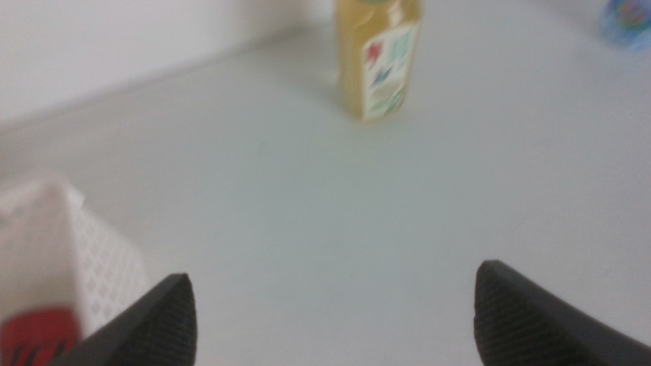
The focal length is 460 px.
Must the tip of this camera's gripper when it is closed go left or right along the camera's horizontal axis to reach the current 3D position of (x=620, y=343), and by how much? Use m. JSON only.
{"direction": "right", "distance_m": 0.045}

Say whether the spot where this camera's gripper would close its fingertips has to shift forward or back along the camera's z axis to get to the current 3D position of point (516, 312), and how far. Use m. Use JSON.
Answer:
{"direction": "back", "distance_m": 0.023}

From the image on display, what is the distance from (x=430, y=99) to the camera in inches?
18.54

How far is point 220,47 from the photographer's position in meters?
0.49

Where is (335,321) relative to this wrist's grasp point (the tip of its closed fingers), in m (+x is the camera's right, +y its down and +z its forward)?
(0.000, 0.087, 0.273)

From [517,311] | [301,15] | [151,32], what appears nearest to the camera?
[517,311]

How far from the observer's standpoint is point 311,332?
389mm

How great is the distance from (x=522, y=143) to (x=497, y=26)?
0.14 metres

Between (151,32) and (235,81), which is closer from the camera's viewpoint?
(151,32)

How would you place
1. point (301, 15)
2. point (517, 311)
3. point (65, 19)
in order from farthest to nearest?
point (301, 15), point (65, 19), point (517, 311)

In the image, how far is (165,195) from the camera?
0.46m

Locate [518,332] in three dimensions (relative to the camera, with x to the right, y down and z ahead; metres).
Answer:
(0.039, 0.031, 0.096)

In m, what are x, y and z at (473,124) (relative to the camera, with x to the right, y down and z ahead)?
(0.141, -0.060, 0.455)

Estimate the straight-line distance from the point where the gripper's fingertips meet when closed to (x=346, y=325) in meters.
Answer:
0.28

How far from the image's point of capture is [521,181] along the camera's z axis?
0.43 meters

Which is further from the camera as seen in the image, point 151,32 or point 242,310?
point 151,32

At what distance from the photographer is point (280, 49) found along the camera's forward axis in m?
0.51

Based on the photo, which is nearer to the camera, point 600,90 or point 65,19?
point 65,19

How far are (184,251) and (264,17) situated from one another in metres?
0.25

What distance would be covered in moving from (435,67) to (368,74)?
12.1 cm

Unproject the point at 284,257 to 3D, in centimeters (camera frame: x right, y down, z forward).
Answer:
(-4.2, 6.6, 41.8)

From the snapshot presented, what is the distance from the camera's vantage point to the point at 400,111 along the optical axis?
18.45 inches

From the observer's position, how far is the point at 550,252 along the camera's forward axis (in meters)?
0.40

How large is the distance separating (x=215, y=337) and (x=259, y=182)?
14.7cm

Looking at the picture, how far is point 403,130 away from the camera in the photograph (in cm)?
45.9

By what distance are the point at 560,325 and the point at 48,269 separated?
1.423ft

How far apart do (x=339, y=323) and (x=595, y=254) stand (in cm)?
22.6
